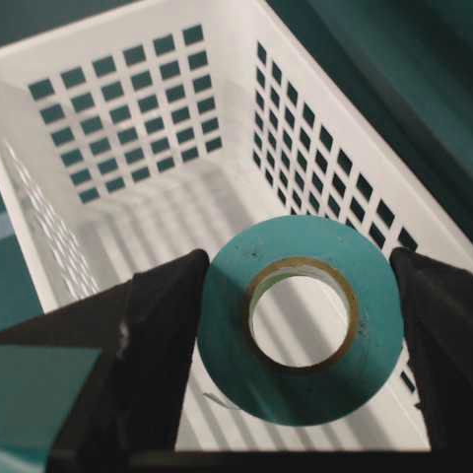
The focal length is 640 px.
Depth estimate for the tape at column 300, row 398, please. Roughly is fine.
0.14 m.
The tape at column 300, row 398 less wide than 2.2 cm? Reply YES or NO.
NO.
